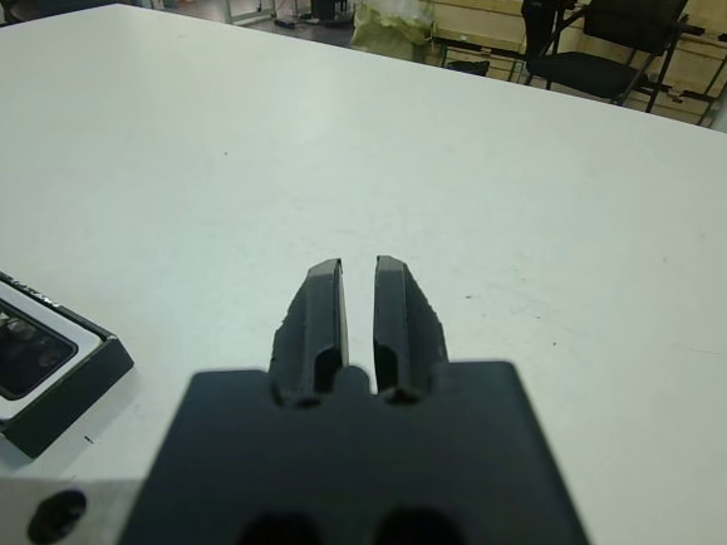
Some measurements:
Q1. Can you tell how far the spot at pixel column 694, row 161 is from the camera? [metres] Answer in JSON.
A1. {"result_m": 0.378}

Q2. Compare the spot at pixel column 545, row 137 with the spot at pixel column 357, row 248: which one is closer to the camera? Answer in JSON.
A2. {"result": "spot at pixel column 357, row 248"}

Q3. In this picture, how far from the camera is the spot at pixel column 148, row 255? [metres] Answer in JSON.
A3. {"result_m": 0.220}

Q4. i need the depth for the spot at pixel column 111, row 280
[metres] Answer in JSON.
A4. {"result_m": 0.203}

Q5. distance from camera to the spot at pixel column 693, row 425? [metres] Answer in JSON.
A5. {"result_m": 0.162}

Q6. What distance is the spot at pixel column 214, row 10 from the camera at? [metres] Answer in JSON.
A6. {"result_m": 4.056}

